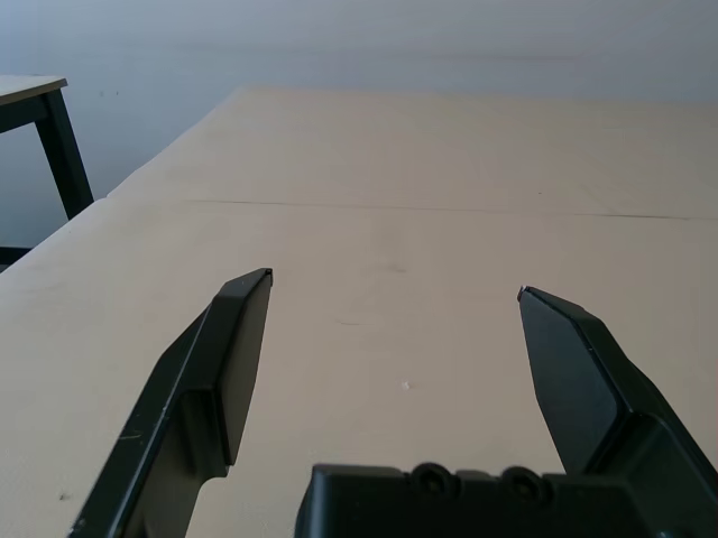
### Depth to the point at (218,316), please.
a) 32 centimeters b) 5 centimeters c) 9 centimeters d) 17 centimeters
c)

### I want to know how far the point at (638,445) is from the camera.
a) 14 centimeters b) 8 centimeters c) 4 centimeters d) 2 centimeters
b)

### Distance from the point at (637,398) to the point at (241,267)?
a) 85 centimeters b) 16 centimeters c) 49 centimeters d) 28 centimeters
d)

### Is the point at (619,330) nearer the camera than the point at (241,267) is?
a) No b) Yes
b)

